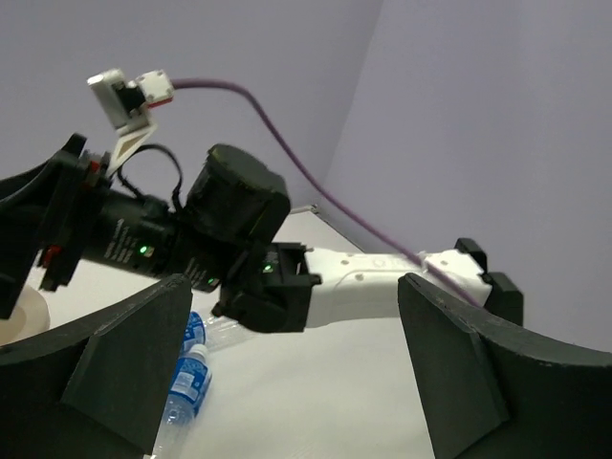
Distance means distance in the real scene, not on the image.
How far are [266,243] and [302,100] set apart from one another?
0.736 meters

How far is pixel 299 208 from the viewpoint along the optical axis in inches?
46.04

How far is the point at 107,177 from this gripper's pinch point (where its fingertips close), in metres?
0.162

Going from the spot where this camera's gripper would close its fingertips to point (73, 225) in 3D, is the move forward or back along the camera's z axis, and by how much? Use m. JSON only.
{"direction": "forward", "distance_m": 0.086}

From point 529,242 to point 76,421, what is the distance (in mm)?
880

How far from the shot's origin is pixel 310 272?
12.96 inches

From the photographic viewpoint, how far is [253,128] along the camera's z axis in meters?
0.903

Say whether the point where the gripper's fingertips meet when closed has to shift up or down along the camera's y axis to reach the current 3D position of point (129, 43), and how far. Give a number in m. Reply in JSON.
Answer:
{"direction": "up", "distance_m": 0.342}

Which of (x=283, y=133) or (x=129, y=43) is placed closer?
(x=129, y=43)

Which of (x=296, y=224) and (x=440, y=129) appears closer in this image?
(x=440, y=129)

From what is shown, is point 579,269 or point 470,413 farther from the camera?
point 579,269

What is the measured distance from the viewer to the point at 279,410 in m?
0.591

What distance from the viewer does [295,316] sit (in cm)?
32.4

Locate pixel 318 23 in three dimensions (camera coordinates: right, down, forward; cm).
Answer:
(2.3, -48.1, 84.5)

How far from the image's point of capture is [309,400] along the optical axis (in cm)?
62.3

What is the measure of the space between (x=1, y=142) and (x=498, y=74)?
0.917 m

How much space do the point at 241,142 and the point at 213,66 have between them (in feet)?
0.649

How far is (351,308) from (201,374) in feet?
1.024

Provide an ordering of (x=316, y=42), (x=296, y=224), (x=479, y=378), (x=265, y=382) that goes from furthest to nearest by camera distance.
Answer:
(x=296, y=224)
(x=316, y=42)
(x=265, y=382)
(x=479, y=378)

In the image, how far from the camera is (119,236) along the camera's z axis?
0.846ft

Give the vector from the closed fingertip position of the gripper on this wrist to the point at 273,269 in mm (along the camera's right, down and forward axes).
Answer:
(-25, 13, 173)

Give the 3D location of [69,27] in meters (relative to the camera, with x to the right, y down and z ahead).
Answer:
(-0.366, -0.317, 0.566)

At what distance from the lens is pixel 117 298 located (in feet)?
2.257

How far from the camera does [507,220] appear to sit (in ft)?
2.668

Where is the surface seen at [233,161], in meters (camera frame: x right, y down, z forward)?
(-0.054, -0.053, 0.267)

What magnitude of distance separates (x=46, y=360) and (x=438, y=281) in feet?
1.109

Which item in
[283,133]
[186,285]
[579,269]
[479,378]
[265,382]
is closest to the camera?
[479,378]
